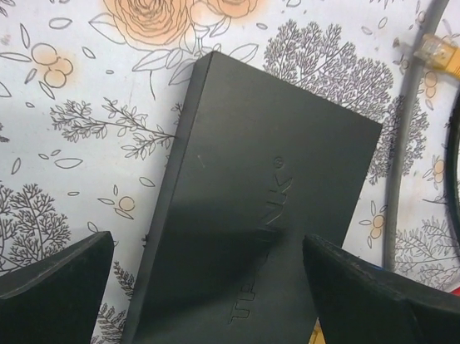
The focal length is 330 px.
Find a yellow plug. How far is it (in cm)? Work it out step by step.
Location: (441, 56)
Edges: (447, 72), (459, 48)
Size in the image = √((459 − 447)² + (72 − 48)²) = 27 px
Actual size ≈ 1.6 cm
Depth = focal length × actual size ÷ size in the image = 330 × 1.6 ÷ 27 = 19.6 cm
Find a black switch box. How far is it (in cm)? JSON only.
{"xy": [269, 162], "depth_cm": 15.1}
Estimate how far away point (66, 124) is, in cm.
14.2
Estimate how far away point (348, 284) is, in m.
0.10
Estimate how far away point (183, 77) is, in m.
0.15
